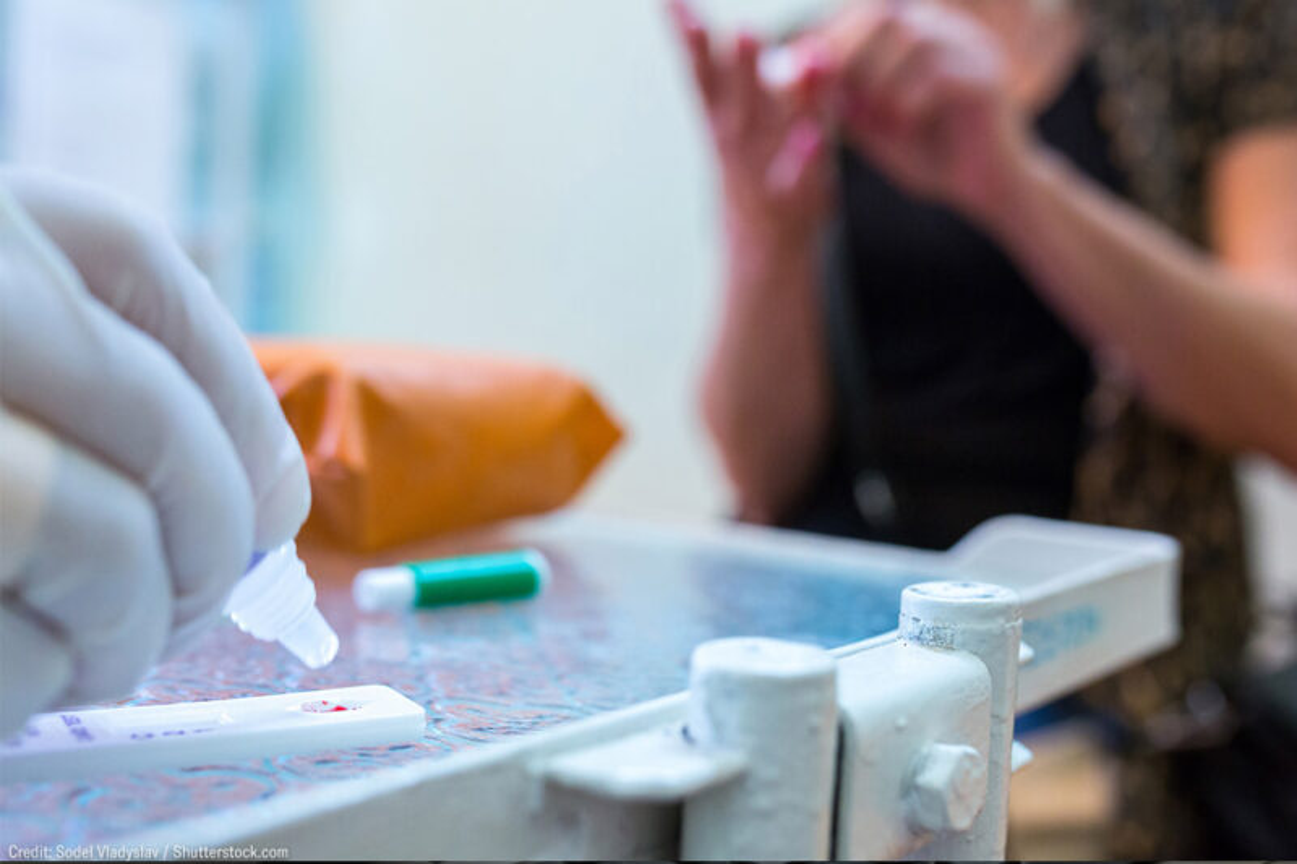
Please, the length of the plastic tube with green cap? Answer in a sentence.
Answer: Based on the photo, the length of the plastic tube with green cap is estimated at 5.4 centimeters.
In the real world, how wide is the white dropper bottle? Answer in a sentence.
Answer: The width of the white dropper bottle is 1.7 centimeters.
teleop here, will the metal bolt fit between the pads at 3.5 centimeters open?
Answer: Yep.
